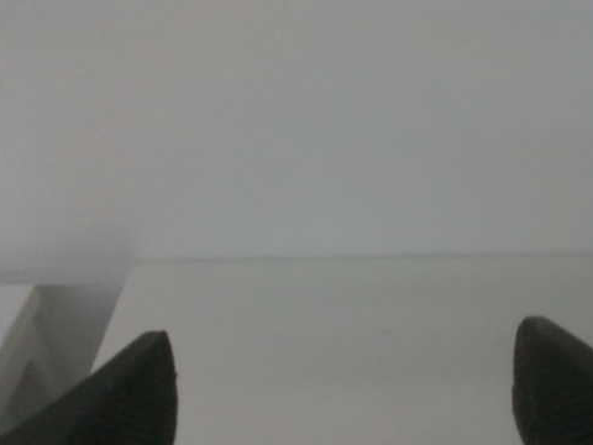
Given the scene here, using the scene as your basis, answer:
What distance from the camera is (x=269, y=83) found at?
1.881 feet

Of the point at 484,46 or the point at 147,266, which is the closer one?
the point at 484,46

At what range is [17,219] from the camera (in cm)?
66.4

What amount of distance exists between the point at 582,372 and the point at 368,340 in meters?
0.50

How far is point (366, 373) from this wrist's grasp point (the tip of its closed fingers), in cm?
44.1

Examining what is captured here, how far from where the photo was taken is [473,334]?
22.62 inches

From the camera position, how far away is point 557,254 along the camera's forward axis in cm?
67.6

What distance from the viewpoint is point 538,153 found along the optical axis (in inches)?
23.71

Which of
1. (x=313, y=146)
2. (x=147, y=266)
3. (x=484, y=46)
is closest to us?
(x=484, y=46)

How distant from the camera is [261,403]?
1.710 feet

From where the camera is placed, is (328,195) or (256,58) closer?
(256,58)

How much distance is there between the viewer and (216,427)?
19.87 inches

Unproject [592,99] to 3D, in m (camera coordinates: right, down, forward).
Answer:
(0.308, -0.128, 0.567)

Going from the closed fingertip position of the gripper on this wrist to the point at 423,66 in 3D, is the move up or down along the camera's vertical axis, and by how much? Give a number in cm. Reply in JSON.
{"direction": "up", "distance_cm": 18.8}

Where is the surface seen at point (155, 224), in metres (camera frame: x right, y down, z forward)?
(-0.164, 0.002, 0.665)

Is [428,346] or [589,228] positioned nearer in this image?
[428,346]

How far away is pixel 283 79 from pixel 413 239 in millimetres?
246

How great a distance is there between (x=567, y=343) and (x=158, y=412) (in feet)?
0.25

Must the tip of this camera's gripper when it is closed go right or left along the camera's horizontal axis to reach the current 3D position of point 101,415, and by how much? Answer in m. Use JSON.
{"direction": "left", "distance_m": 0.041}

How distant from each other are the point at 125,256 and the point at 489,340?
43.0 cm

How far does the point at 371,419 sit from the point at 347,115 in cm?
30.3

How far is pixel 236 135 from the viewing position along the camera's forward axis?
0.60 m

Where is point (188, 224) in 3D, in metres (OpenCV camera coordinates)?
(-0.126, 0.002, 0.664)

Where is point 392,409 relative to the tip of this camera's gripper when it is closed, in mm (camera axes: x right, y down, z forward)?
(75, 139, 387)

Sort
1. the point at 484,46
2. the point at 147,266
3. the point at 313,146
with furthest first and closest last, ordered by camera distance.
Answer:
the point at 147,266, the point at 313,146, the point at 484,46

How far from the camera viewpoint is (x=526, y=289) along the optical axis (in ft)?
2.07

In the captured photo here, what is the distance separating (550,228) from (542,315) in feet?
0.38
